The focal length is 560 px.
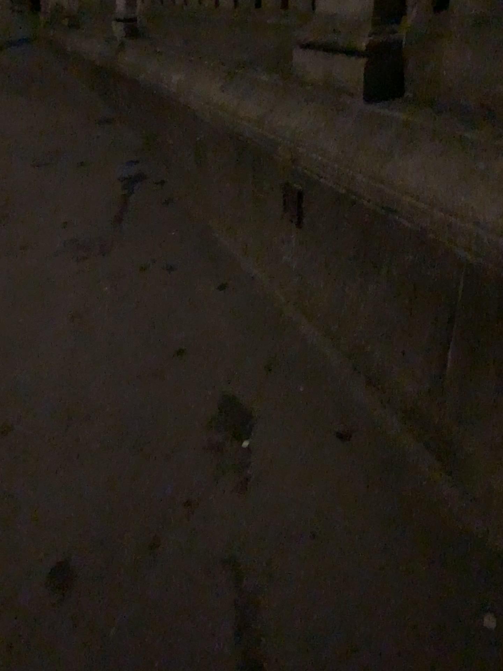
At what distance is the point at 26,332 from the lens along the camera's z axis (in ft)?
7.30

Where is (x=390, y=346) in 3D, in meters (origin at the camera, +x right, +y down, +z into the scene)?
(0.38, 0.05, 1.52)

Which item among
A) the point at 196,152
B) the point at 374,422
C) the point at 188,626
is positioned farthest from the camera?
the point at 196,152

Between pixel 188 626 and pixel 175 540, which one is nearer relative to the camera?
pixel 188 626

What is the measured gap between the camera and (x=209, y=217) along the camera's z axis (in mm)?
2736

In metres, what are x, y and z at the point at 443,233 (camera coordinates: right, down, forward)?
(0.41, -0.20, 1.18)

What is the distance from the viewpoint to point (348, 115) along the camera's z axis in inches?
62.3

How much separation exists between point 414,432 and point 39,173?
3283 mm

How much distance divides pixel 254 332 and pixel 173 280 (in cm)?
56

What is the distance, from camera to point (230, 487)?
1.53 metres

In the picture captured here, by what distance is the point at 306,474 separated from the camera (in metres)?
1.55

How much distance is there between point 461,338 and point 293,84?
1.07 m

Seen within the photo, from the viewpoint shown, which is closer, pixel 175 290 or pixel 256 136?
pixel 256 136

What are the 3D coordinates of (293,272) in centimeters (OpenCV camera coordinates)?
(16, -20, 204)

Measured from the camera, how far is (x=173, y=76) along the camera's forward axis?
291 centimetres

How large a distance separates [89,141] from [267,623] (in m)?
3.95

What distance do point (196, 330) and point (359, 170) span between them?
0.95 m

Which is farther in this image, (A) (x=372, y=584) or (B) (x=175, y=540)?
(B) (x=175, y=540)

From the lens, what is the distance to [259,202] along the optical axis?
216 cm

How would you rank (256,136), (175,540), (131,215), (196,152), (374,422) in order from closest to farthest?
1. (175,540)
2. (374,422)
3. (256,136)
4. (196,152)
5. (131,215)

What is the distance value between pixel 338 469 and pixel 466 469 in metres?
0.35

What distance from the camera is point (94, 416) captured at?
1.79 meters

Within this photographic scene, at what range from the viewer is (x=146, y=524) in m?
1.45
